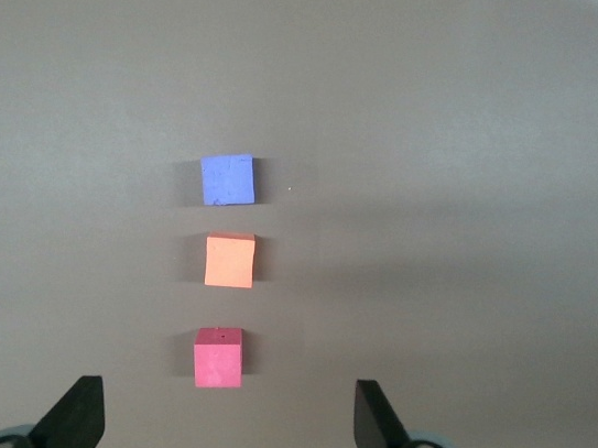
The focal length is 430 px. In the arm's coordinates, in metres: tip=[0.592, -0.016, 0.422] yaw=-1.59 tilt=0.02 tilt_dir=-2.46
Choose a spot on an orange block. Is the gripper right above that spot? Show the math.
Orange block: pixel (229, 251)
Where the gripper would land: (245, 262)
Offset right in the image: about -0.019 m
Offset up in the image: about 0.014 m
Image right, in the arm's axes = (cos(yaw), sin(yaw)) = (cos(-1.59), sin(-1.59)) = (-0.019, -1.000)
Image up, in the arm's axes = (-sin(yaw), cos(yaw)) = (1.000, -0.019)
Move = offset right * image right + offset up * image up = -0.019 * (-0.019, -1.000) + 0.014 * (1.000, -0.019) = (0.014, 0.019) m
Goal = tip + move = (0.592, -0.016) + (0.014, 0.019) = (0.606, 0.003) m
Length of the move = sqrt(0.014^2 + 0.019^2) = 0.024 m
Lined up (within 0.02 m)? 0.024 >= 0.02, so no
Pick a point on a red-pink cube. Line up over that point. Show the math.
Red-pink cube: pixel (217, 345)
Where the gripper would land: (245, 262)
Offset right in the image: about -0.038 m
Offset up in the image: about -0.108 m
Image right, in the arm's axes = (cos(yaw), sin(yaw)) = (cos(-1.59), sin(-1.59)) = (-0.019, -1.000)
Image up, in the arm's axes = (-sin(yaw), cos(yaw)) = (1.000, -0.019)
Move = offset right * image right + offset up * image up = -0.038 * (-0.019, -1.000) + (-0.108) * (1.000, -0.019) = (-0.107, 0.040) m
Goal = tip + move = (0.592, -0.016) + (-0.107, 0.040) = (0.485, 0.024) m
Length of the move = sqrt((-0.107)^2 + 0.040^2) = 0.114 m
Lined up before the move (within 0.02 m)? 0.114 >= 0.02, so no
